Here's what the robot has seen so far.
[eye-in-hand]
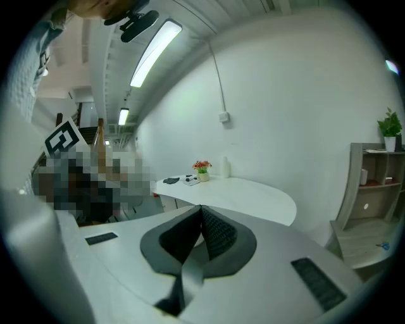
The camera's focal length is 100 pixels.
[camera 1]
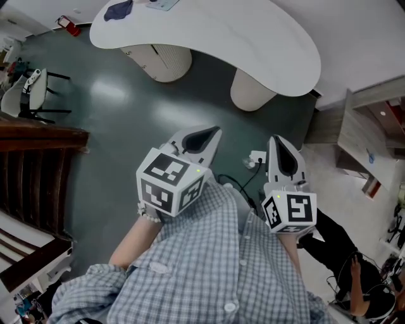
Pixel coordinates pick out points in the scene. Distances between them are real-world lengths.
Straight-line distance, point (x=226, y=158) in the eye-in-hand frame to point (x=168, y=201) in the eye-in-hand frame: 65.8 cm.
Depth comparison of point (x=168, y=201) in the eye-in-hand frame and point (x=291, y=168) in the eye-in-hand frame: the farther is point (x=168, y=201) in the eye-in-hand frame.
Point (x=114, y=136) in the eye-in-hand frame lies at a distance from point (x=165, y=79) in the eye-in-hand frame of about 420.7 cm.
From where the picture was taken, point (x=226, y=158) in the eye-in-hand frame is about 89.1 cm away.
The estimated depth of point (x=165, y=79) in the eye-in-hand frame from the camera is 149.9 cm.
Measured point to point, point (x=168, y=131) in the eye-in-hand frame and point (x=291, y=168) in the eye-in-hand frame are 169.7 cm apart.
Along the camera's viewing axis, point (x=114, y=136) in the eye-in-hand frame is 366.7 cm out.
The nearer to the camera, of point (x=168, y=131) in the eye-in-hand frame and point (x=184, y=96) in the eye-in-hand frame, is point (x=184, y=96) in the eye-in-hand frame.
